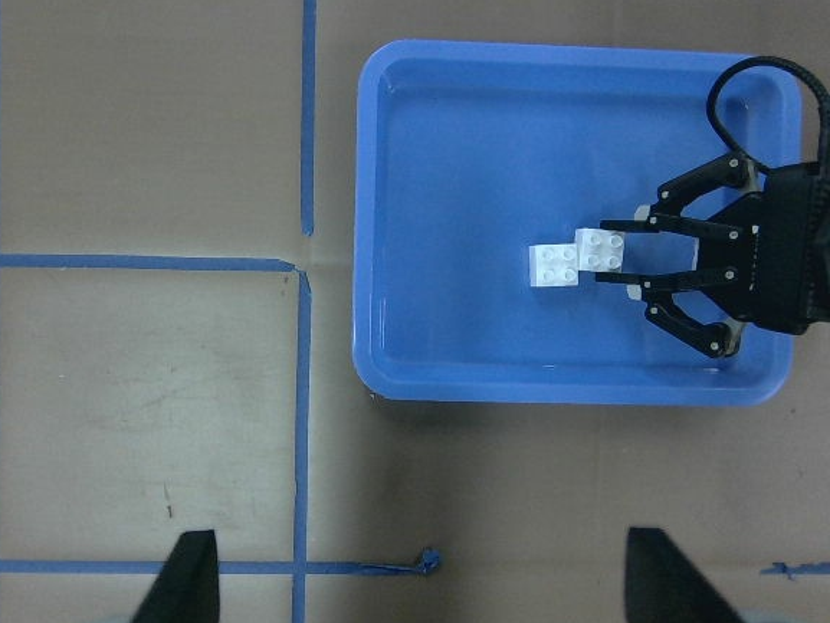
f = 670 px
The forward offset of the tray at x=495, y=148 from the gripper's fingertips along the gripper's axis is 0.381 meters.
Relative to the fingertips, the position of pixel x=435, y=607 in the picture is lower.
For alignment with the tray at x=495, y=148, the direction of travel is right.
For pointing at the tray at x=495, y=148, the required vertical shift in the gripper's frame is up.
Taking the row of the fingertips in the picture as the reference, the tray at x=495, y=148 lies above it.
